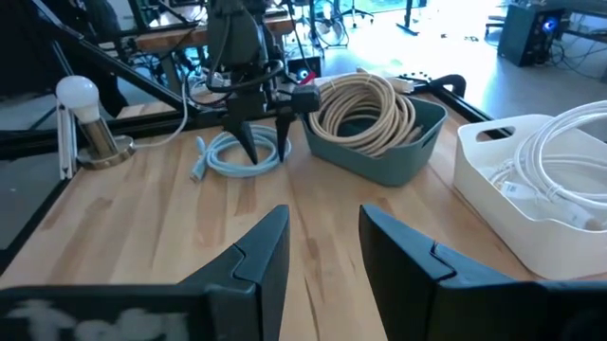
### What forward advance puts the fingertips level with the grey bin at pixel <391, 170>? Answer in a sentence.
The grey bin at pixel <391, 170> is 302 mm ahead.

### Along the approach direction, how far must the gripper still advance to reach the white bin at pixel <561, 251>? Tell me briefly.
Around 144 mm to go.

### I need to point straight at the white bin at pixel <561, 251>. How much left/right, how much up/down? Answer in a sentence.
I'd say 230 mm right and 115 mm down.

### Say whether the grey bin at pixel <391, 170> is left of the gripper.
No

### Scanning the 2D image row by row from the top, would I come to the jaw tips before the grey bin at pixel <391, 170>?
No.

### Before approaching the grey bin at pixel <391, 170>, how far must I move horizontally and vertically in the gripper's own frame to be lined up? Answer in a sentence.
To line the gripper up with the grey bin at pixel <391, 170> in its own frame, it should move 111 mm right and 94 mm down.

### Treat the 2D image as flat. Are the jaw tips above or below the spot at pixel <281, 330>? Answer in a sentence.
In the 2D image, the jaw tips are above the spot at pixel <281, 330>.

